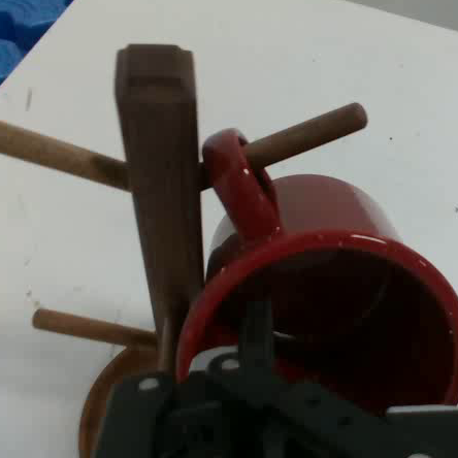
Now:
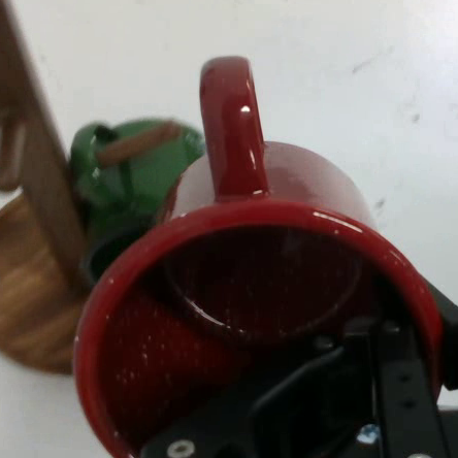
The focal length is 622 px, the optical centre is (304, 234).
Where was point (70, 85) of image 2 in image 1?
hidden
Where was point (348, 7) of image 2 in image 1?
[449, 148]
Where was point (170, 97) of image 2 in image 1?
hidden
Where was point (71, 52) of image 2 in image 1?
hidden
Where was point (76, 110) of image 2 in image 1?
hidden
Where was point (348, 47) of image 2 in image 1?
[450, 187]
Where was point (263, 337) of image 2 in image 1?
out of view
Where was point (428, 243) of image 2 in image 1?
out of view
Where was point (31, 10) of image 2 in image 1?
hidden
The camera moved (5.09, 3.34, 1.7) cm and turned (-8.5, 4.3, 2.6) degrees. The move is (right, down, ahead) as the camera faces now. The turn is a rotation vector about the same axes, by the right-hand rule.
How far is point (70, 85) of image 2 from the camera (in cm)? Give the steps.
Match in image 1: hidden, so can't triangulate
Estimated depth: about 50.8 cm
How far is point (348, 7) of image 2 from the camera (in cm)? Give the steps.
Match in image 1: (449, 148)
Lens distortion: small
Without the rotation = (449, 148) rotated by (8.5, -4.3, -2.6) degrees = (398, 48)
Disparity in x = 398 - 348 = 50 px
Pixels from centre = 398 - 304 = 94 px
Depth = (focal length * move right - pixels from centre * move ahead) / disparity = (622 * 5.09 - 94 * 1.7) / 50 = (3165.98 - 159.8) / 50 = 3006.18 / 50 = 60.1 cm
